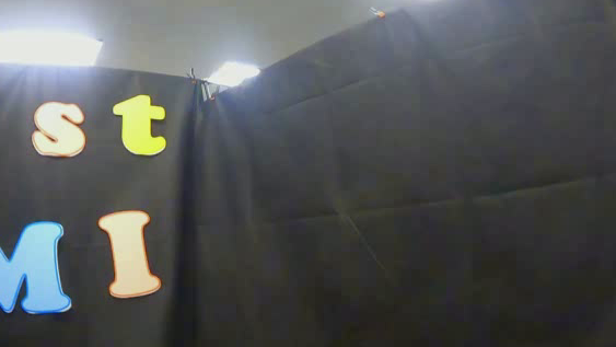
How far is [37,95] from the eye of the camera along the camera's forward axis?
37.87 inches

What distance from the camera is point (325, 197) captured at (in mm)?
945

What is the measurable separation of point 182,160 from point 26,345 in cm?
90.7

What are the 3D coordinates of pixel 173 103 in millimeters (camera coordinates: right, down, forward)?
(-542, -346, 1371)

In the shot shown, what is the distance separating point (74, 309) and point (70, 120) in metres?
0.745

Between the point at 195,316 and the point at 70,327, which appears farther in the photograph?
the point at 195,316

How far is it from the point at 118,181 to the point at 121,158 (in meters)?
0.108

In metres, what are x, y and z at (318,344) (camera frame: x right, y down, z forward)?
(0.063, 0.489, 0.822)

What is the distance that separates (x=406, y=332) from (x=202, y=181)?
882 millimetres

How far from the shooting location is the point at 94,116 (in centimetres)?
108.8

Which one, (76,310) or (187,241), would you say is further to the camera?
(187,241)

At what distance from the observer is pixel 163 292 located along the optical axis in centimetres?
95.0

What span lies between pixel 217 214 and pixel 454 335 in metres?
0.839

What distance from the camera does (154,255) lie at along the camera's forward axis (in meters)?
0.985

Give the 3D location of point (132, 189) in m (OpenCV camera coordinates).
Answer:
(-0.570, 0.055, 1.043)

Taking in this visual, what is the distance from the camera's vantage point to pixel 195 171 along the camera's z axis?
4.131 ft

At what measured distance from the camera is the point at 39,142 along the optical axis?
2.891 ft

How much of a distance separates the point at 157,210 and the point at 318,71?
736 mm

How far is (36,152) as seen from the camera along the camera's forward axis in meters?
0.854

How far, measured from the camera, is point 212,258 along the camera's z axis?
3.487 ft
